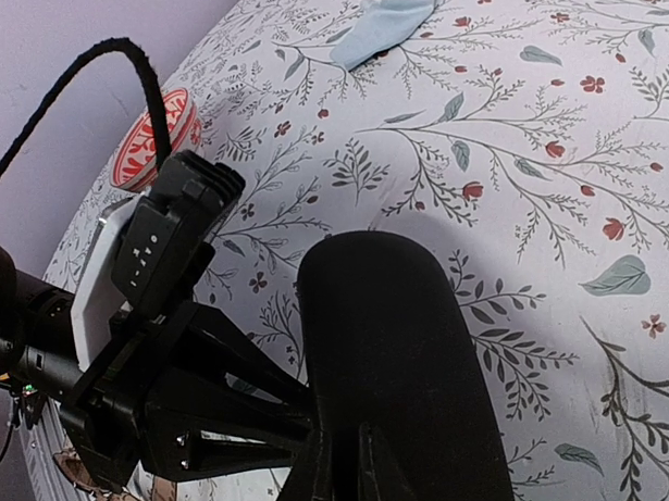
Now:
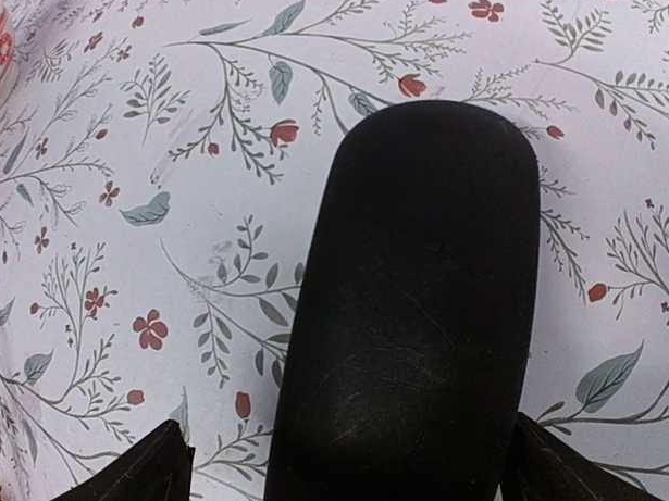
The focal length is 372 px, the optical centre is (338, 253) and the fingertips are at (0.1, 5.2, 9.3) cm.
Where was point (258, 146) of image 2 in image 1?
[455, 201]
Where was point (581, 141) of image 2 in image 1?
out of view
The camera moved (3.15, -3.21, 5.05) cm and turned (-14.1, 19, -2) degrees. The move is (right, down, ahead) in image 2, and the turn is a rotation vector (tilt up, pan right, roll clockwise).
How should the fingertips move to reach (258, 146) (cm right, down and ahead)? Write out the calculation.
Match in image 1: (455, 201)
Lens distortion: too large to triangulate
Estimated depth ~ 13.8 cm
Right of the camera ~ -3.1 cm
Down from the camera ~ -4.2 cm
Offset = (right, down, depth) - fingertips = (-3.1, -4.2, 13.8) - (0.1, 5.2, 9.3) = (-3.2, -9.4, 4.5) cm
Is that point where the fingertips would close? no
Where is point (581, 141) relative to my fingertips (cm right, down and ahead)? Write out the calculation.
Match in image 1: out of view, so can't triangulate
Estimated depth ~ 11.7 cm
Right of the camera ~ 9.3 cm
Down from the camera ~ -4.3 cm
Offset = (right, down, depth) - fingertips = (9.3, -4.3, 11.7) - (0.1, 5.2, 9.3) = (9.2, -9.5, 2.4) cm
Is that point where the fingertips would close? no
